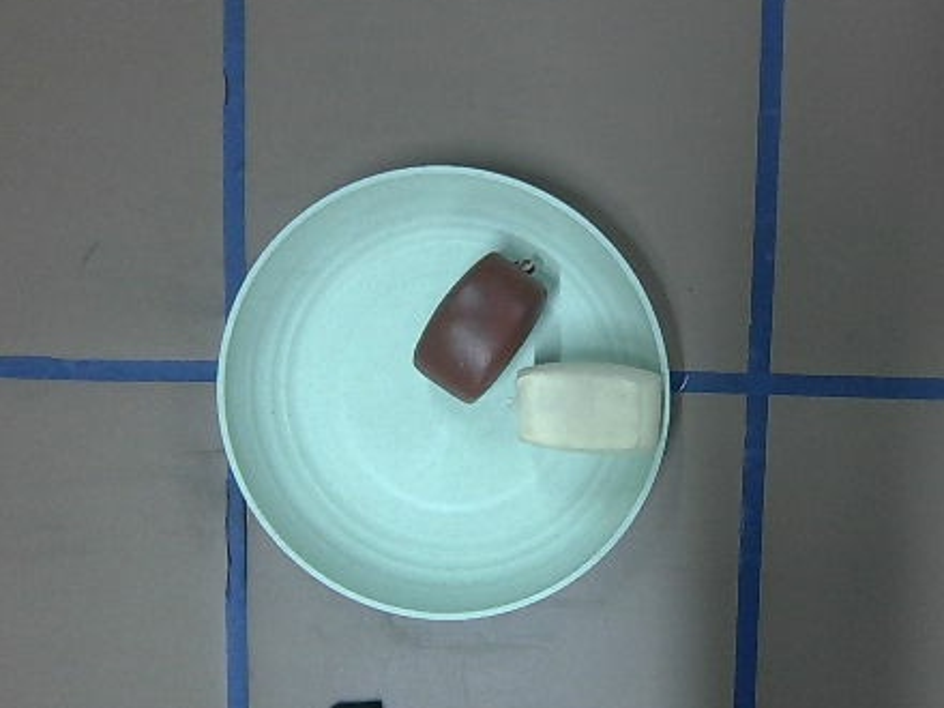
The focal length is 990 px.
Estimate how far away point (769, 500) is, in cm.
45.7
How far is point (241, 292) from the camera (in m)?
0.428
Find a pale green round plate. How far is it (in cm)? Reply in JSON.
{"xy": [402, 492], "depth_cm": 45.8}
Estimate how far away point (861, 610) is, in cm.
46.0
